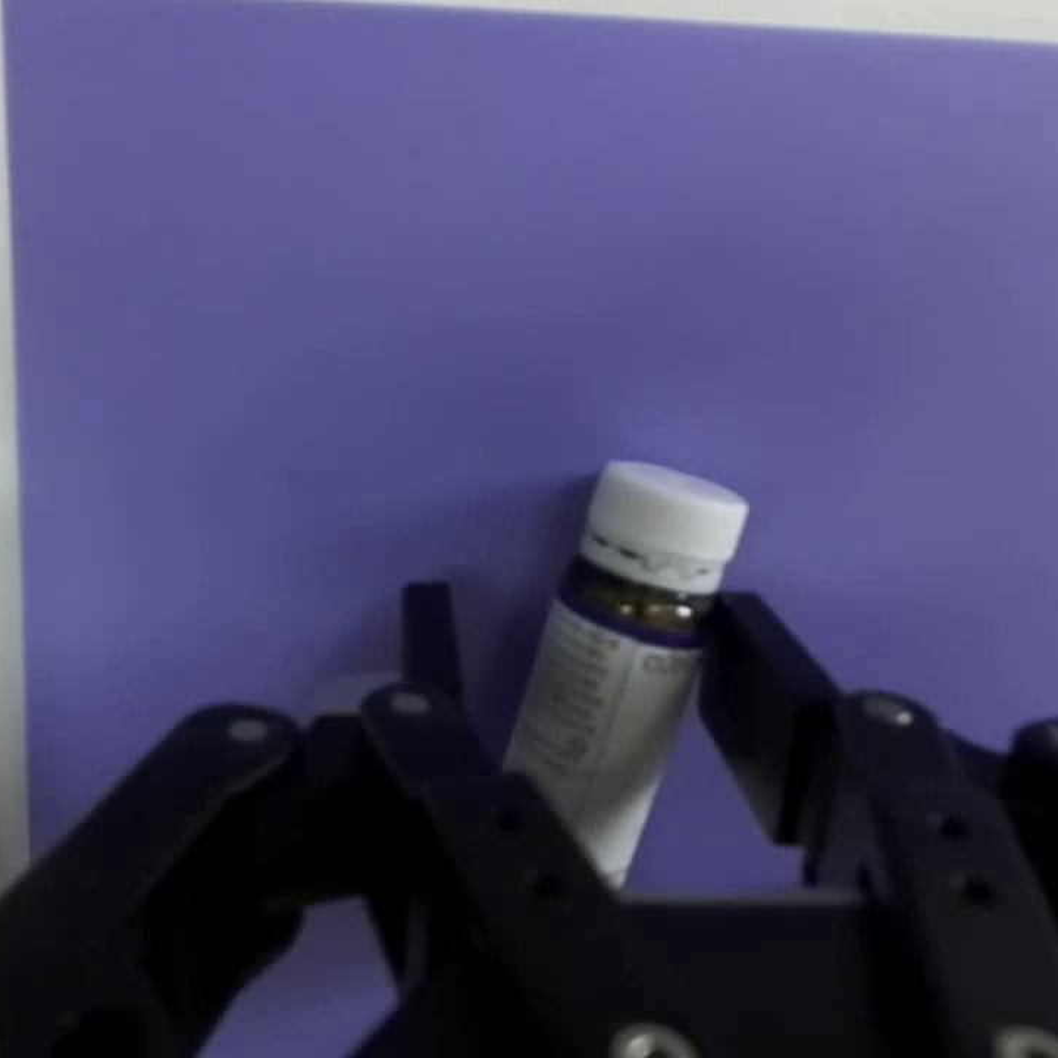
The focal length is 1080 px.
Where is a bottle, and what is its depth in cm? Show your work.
Location: (616, 663)
Edges: (541, 645), (691, 692)
Size in pixels = √((691 - 541)² + (692 - 645)²) = 157 px
Physical size ≈ 2.3 cm
Distance from the camera = focal length · physical size / size in pixels = 1080 · 2.3 / 157 = 15.8 cm
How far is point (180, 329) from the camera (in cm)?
16.8
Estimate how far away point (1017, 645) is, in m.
0.179
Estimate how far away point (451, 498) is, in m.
0.174
